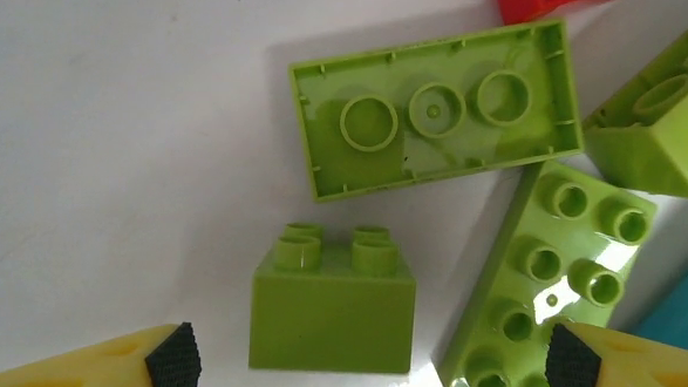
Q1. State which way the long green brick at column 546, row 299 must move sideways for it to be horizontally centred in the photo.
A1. Left.

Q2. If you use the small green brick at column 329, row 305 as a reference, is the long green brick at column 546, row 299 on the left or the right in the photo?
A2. Right.

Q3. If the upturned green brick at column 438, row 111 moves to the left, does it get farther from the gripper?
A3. No.

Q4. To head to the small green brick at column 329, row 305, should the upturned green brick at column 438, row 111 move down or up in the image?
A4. Down.

